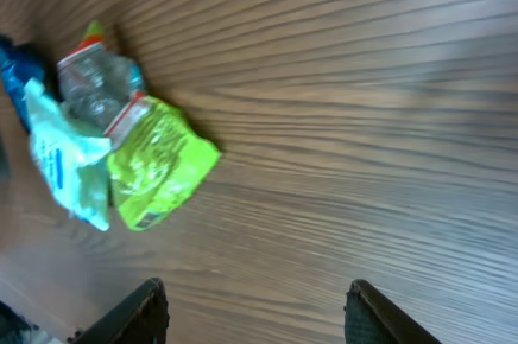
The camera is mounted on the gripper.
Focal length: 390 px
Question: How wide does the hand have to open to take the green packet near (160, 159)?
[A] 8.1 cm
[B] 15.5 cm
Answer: [A]

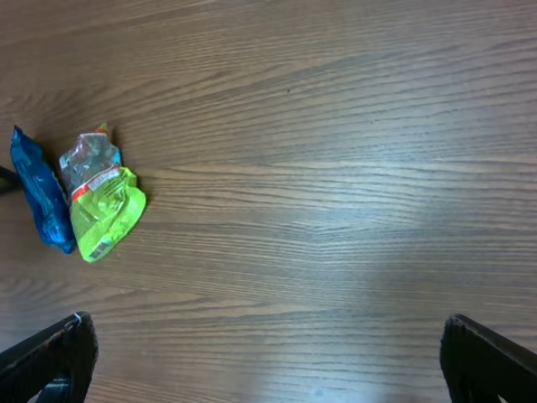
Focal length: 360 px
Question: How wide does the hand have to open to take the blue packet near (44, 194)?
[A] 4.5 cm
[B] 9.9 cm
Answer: [A]

